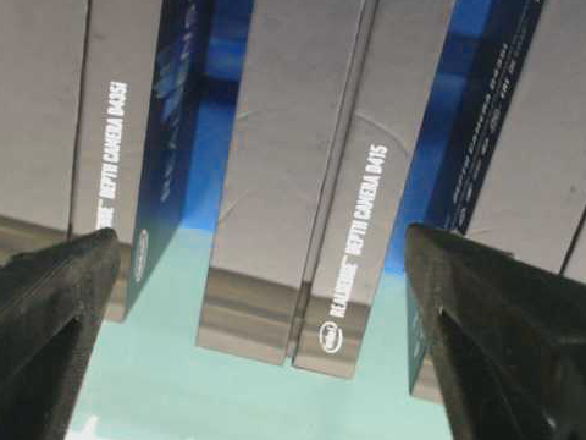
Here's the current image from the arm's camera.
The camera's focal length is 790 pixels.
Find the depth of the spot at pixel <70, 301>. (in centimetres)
13.0 centimetres
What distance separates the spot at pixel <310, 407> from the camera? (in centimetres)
40.8 centimetres
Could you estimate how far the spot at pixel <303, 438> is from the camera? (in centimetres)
41.7 centimetres
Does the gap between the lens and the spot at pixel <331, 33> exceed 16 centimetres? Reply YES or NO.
YES
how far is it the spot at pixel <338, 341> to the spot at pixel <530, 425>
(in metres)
0.143 metres
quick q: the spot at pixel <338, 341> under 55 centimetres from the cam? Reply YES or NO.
YES
